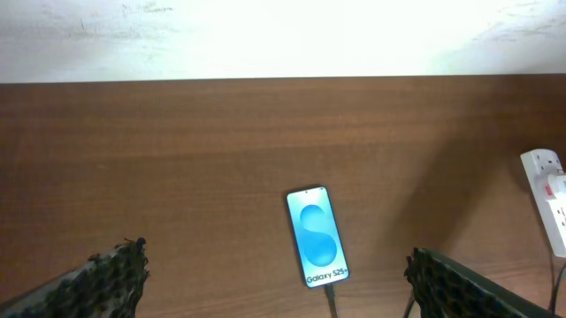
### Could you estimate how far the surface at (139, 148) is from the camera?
49.9 centimeters

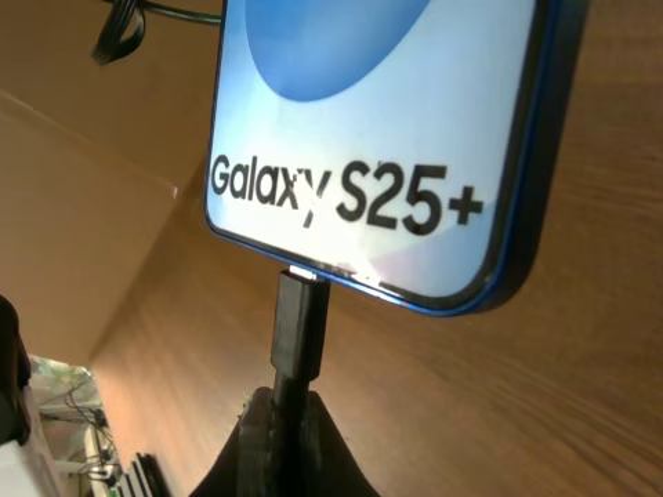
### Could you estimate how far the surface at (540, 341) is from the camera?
33.4 centimeters

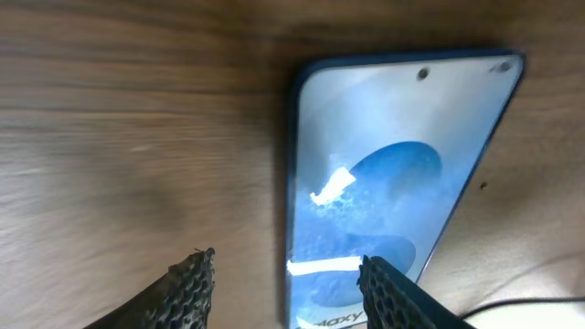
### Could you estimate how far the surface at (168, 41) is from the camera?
7.1 centimeters

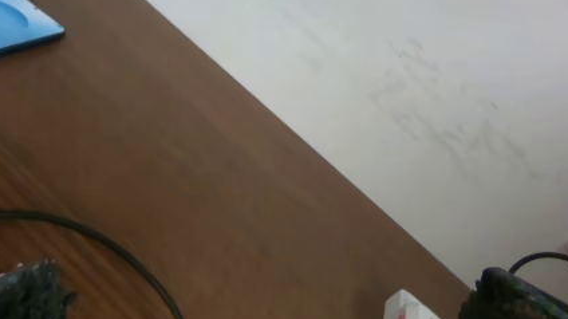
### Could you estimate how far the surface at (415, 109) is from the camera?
59.8 centimeters

